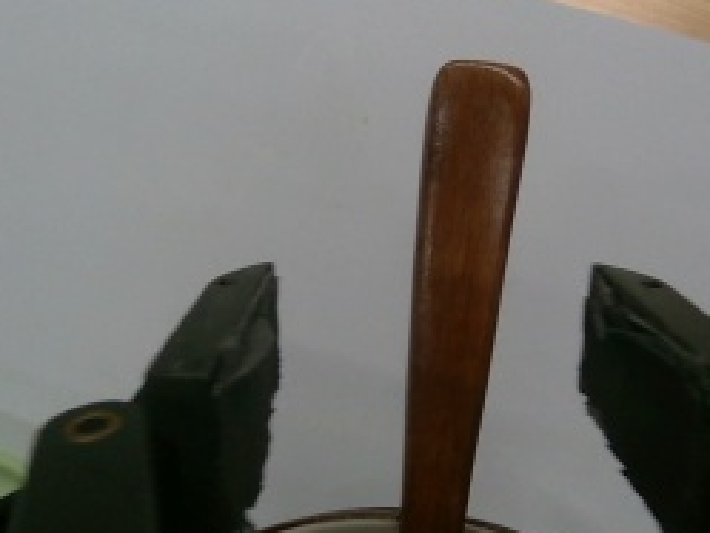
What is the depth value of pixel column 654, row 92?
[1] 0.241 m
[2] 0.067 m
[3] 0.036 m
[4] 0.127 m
[1]
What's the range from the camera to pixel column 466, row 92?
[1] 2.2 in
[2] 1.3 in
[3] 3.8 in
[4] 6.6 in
[3]
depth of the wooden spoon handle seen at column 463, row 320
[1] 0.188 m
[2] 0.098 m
[2]
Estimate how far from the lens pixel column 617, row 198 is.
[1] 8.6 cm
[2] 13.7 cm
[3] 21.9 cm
[3]
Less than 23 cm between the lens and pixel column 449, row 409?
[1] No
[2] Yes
[2]
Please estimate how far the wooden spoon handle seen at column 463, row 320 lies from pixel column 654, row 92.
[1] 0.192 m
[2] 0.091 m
[1]
